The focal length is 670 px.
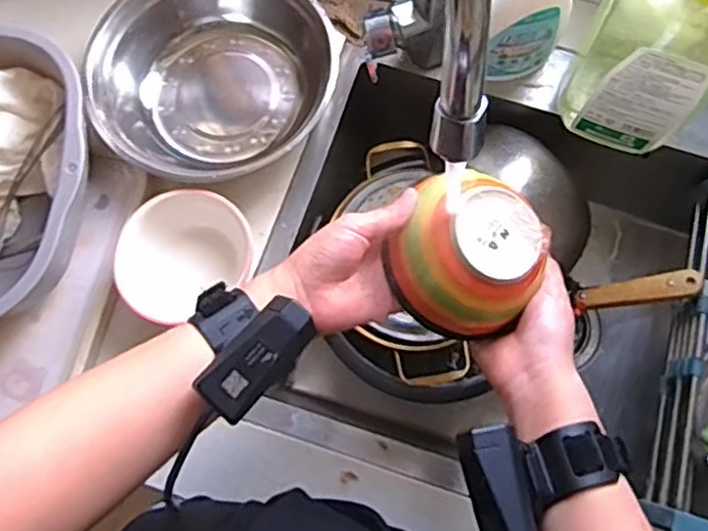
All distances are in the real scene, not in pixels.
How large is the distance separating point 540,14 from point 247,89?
0.997ft

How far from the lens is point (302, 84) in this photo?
655 millimetres

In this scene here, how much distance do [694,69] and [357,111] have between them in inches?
13.16

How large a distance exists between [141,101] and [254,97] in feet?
0.358

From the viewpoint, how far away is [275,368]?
396 millimetres

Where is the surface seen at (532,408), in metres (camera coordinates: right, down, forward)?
(0.116, 0.087, 0.444)

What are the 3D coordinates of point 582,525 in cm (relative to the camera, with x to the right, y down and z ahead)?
(13.3, 14.3, 40.6)

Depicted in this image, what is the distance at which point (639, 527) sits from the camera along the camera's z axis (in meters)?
0.400

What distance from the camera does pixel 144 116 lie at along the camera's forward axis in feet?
2.132

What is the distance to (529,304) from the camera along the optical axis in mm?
475

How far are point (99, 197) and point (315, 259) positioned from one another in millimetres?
289

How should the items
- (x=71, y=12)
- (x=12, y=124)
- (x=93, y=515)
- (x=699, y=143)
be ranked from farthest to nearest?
(x=71, y=12) → (x=699, y=143) → (x=12, y=124) → (x=93, y=515)

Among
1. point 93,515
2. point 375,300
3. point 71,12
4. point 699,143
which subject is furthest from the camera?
point 71,12

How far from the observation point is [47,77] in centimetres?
60.6

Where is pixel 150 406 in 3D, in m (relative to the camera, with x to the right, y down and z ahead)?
(-0.108, 0.071, 0.391)

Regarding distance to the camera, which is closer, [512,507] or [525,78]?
[512,507]

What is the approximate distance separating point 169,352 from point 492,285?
208 millimetres

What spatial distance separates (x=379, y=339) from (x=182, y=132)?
0.932 ft

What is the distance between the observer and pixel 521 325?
47.4 cm

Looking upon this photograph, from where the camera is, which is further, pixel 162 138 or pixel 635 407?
pixel 635 407

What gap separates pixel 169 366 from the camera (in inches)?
15.93

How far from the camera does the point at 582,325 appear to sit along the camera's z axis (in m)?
0.824
